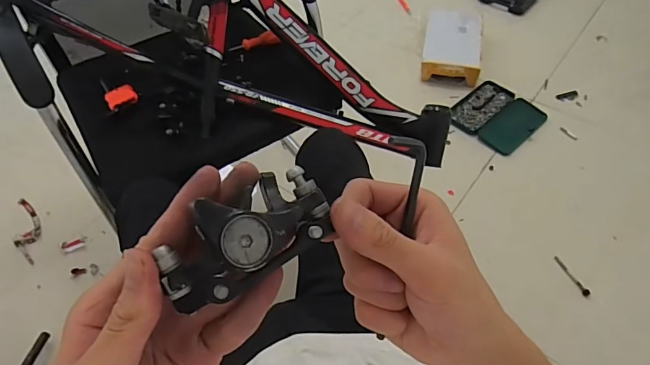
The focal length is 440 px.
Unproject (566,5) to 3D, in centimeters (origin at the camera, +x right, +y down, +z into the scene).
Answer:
(95.9, -70.2, 173.8)

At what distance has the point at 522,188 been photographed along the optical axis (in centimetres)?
124.5

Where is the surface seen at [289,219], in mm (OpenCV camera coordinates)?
(-16, 17, 196)

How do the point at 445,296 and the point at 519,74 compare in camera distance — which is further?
the point at 519,74

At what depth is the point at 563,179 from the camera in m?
1.255

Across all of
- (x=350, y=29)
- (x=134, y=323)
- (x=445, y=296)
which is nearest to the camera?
(x=134, y=323)

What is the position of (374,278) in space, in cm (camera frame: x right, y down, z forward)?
(2.6, 5.0, 22.9)

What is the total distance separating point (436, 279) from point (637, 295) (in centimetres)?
109.6

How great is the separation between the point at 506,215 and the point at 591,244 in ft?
0.699

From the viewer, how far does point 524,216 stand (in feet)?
3.935

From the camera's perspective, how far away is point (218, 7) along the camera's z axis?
2.595ft

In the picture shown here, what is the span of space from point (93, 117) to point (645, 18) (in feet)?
6.302

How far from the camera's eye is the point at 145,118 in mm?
794

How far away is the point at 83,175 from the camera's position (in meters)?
0.732

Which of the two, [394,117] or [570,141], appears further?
[570,141]

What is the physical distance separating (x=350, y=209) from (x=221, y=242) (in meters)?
0.064

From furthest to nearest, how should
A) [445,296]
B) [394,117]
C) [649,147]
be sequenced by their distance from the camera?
[649,147], [394,117], [445,296]

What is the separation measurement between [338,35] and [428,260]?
5.186 ft

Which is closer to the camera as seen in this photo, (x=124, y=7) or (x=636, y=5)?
(x=124, y=7)

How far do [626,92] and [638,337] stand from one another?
82.4 cm

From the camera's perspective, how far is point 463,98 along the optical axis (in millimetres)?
1465

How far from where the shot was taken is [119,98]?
2.708ft

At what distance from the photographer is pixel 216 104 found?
2.610 ft
